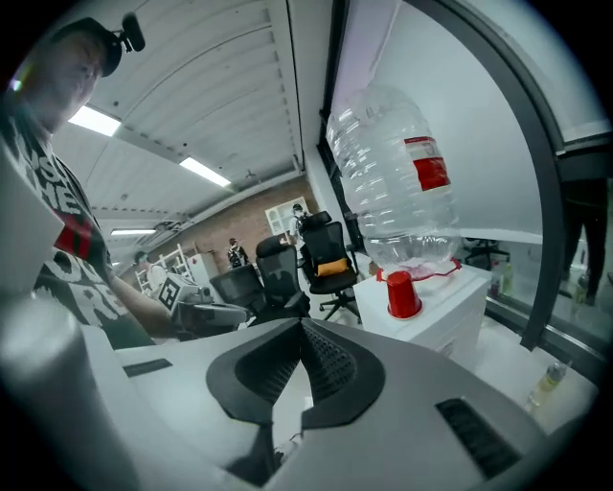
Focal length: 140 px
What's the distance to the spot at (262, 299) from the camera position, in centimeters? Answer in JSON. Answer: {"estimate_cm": 145}
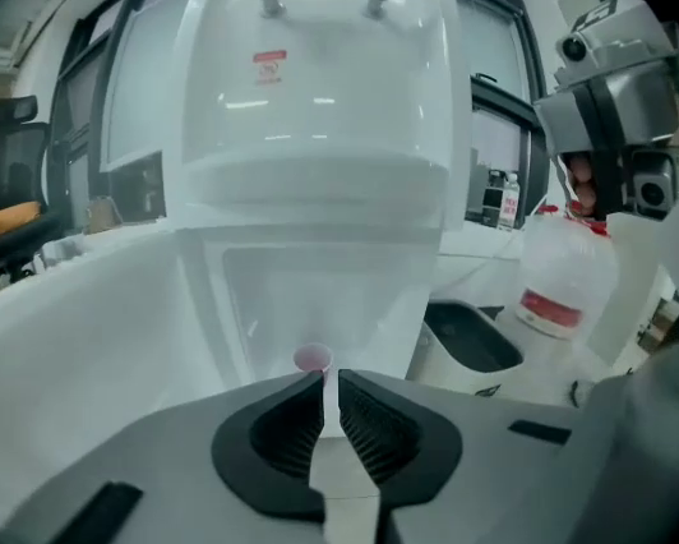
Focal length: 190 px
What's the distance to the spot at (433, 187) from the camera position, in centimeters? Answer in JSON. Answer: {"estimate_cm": 18}
